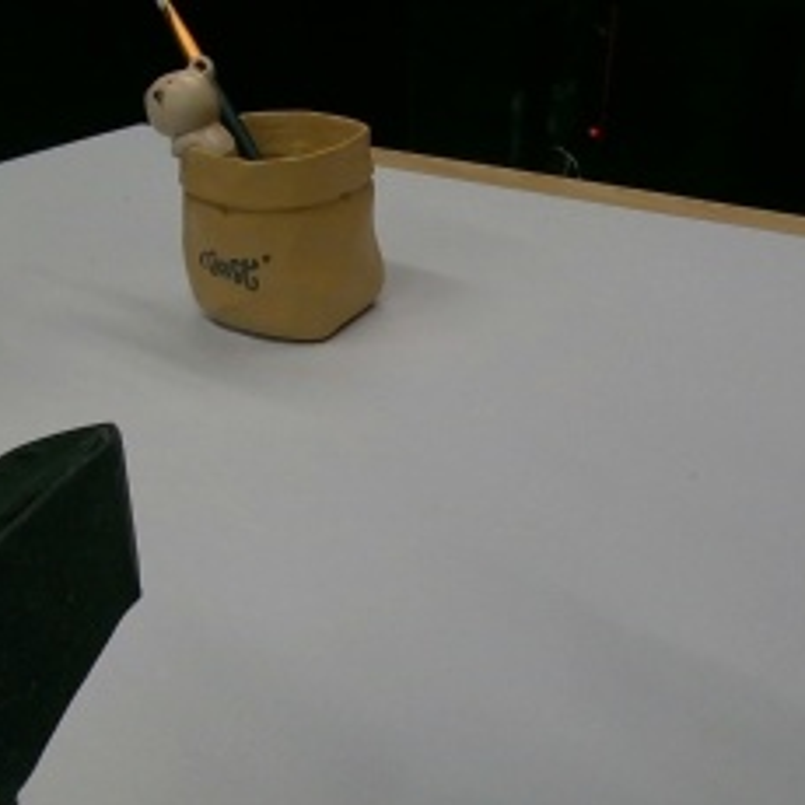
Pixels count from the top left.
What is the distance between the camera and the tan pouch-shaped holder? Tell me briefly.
297 mm or so.
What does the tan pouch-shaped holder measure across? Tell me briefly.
About 74 mm.
